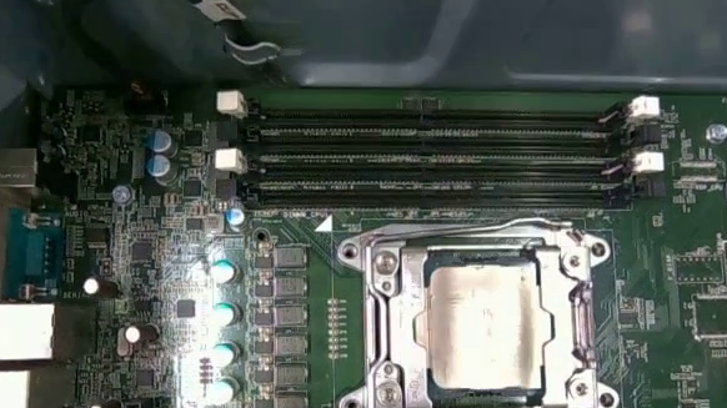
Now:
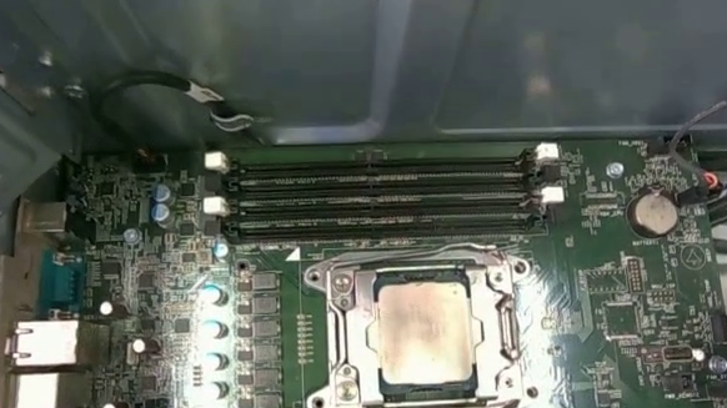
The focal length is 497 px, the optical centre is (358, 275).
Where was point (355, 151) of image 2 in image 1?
[403, 98]
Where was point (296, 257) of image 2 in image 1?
[328, 228]
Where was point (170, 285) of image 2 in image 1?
[171, 257]
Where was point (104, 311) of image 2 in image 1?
[88, 289]
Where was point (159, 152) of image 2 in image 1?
[157, 89]
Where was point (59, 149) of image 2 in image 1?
[22, 75]
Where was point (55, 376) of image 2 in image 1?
[25, 374]
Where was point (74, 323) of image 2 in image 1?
[49, 307]
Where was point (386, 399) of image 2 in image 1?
[435, 406]
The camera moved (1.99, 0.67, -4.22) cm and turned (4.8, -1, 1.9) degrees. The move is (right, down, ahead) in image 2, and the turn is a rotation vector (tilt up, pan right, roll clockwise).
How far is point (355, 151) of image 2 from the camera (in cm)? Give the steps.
Match in image 1: (403, 98)
Lens distortion: small
Without the rotation = (403, 98) rotated by (-4.8, 1, -1.9) degrees = (405, 142)
Disparity in x = 405 - 355 = 50 px
Pixels from centre = 405 - 358 = 47 px
Depth = (focal length * move right - pixels from centre * move ahead) / disparity = (497 * 1.99 - 47 * (-4.22)) / 50 = (989.03 - (-198.34)) / 50 = 1187.37 / 50 = 23.7 cm
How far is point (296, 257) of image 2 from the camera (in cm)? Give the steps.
Match in image 1: (328, 228)
Lens distortion: small
Without the rotation = (328, 228) rotated by (-4.8, 1, -1.9) degrees = (336, 271)
Disparity in x = 336 - 296 = 40 px
Pixels from centre = 336 - 358 = -22 px
Depth = (focal length * move right - pixels from centre * move ahead) / disparity = (497 * 1.99 - (-22) * (-4.22)) / 40 = (989.03 - 92.84) / 40 = 896.19 / 40 = 22.4 cm
